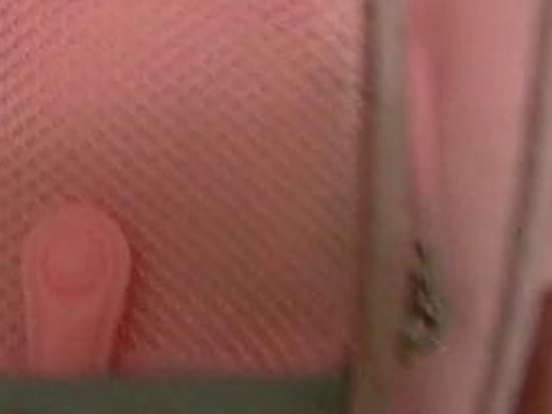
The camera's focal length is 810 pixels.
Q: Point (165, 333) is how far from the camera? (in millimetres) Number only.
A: 99
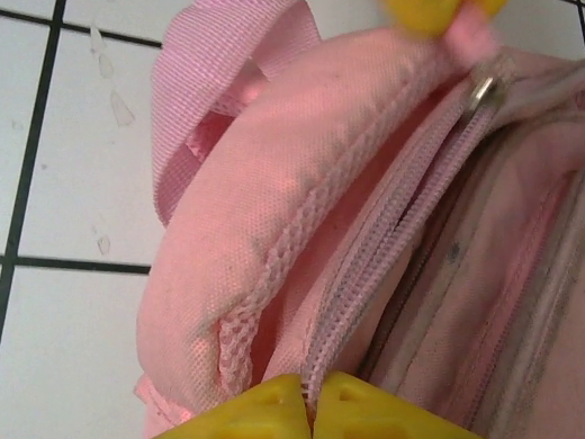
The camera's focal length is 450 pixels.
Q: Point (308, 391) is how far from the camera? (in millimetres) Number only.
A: 81
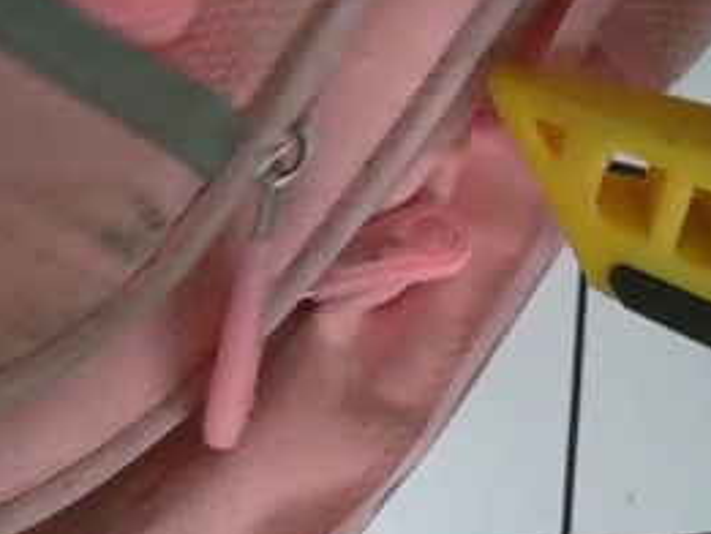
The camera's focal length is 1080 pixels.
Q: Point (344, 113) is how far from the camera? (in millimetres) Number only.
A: 159
